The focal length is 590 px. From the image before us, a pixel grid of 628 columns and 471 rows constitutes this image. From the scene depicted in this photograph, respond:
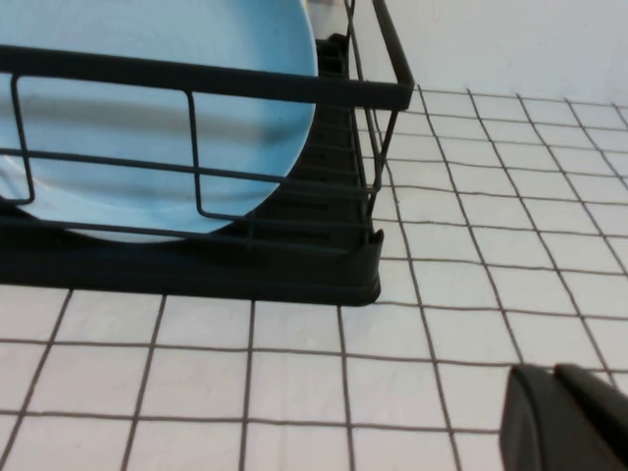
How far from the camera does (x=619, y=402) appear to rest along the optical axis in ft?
0.316

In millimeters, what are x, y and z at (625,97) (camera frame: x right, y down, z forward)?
(321, -146, 601)

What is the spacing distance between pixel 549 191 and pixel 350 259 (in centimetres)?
21.9

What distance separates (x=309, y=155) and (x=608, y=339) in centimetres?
23.0

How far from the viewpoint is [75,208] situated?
1.148 ft

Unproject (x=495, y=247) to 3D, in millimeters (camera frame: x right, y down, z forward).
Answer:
(131, 4, 414)

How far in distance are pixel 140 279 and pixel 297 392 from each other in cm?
11.3

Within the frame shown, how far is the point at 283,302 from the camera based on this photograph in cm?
34.6

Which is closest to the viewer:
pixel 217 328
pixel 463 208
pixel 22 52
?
pixel 22 52

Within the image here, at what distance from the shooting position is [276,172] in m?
0.345

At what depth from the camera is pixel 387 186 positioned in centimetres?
45.3

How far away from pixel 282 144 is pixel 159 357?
0.136m

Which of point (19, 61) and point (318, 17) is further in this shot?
point (318, 17)

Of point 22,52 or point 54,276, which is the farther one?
point 54,276

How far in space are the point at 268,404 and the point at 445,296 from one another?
13.9cm

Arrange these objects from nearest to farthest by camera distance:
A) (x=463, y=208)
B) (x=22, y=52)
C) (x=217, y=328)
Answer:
(x=22, y=52), (x=217, y=328), (x=463, y=208)

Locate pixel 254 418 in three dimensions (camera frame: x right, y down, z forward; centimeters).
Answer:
(-2.5, 8.5, 28.7)

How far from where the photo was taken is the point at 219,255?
34.7 cm

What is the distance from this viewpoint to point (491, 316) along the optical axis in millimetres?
363

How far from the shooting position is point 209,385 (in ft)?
0.976

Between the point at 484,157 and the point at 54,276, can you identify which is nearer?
the point at 54,276

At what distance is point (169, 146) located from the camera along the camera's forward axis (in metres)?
0.347

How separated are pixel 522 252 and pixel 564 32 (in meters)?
0.264
